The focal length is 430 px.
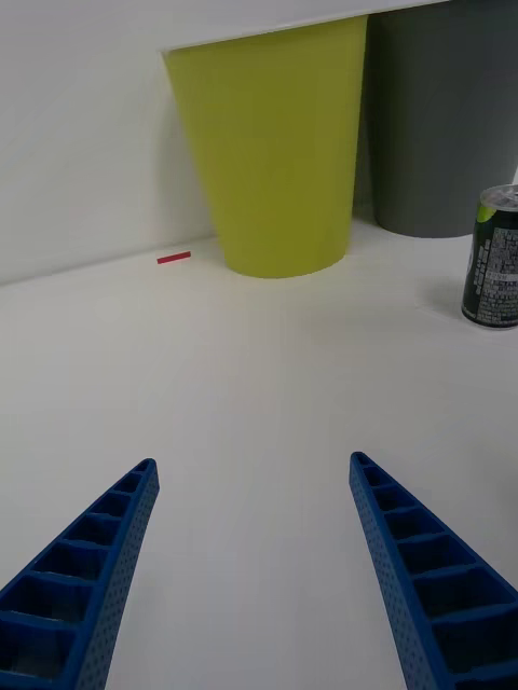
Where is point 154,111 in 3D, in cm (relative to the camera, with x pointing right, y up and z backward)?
(-12.3, 28.2, -50.3)

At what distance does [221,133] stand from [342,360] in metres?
0.234

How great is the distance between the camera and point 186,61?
354 millimetres

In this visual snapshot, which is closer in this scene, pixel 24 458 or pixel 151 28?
pixel 24 458

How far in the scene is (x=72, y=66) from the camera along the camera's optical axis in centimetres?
45.9

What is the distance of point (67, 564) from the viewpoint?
4.22 inches

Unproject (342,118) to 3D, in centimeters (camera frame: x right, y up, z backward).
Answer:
(8.0, 21.5, -39.4)

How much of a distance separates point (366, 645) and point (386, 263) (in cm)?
38.1

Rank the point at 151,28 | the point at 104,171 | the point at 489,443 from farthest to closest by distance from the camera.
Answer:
the point at 104,171
the point at 151,28
the point at 489,443

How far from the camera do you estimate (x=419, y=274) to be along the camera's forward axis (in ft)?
1.460

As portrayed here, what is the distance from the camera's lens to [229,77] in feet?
1.144

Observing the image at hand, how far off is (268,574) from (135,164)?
496 millimetres

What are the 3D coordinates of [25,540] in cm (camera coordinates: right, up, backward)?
(-13.8, -11.5, -24.9)

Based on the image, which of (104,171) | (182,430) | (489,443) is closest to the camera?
(489,443)

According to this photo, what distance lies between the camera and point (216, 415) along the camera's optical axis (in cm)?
31.7

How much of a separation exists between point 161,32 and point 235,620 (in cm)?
55.1

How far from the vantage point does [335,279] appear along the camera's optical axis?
1.511 ft

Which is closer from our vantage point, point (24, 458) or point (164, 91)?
point (24, 458)

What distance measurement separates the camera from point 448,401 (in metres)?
0.292

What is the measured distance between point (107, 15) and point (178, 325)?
33.6 centimetres

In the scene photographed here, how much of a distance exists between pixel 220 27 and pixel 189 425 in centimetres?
44.6

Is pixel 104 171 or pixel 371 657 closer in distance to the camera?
pixel 371 657

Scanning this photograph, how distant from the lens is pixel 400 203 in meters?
0.506
